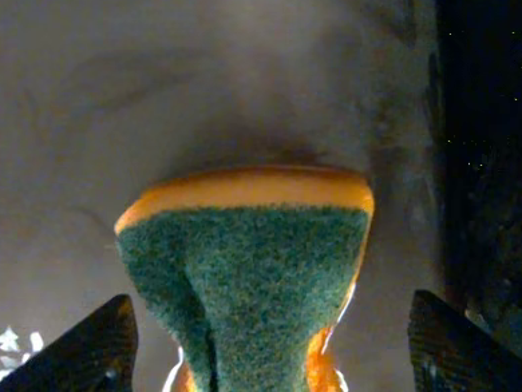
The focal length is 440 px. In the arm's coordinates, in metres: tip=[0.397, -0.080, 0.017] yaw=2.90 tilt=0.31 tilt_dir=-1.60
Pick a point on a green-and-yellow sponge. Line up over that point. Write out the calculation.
Green-and-yellow sponge: at (246, 270)
Where the gripper would land: (273, 310)
Offset right in the picture ≈ -0.005 m
Offset up in the picture ≈ 0.009 m
Picture right, in the arm's axes = (cos(yaw), sin(yaw)) = (cos(2.90), sin(2.90)) = (-0.971, 0.239)
Picture up, in the arm's axes = (-sin(yaw), cos(yaw)) = (-0.239, -0.971)
Move = offset right × picture right + offset up × picture up = -0.005 × (-0.971, 0.239) + 0.009 × (-0.239, -0.971) = (0.003, -0.010) m
Goal = tip + move = (0.397, -0.080) + (0.003, -0.010) = (0.400, -0.090) m
Distance to move = √(0.003² + (-0.010)²) = 0.010 m
Lined up before the move (within 0.02 m)? 0.010 < 0.02, so yes
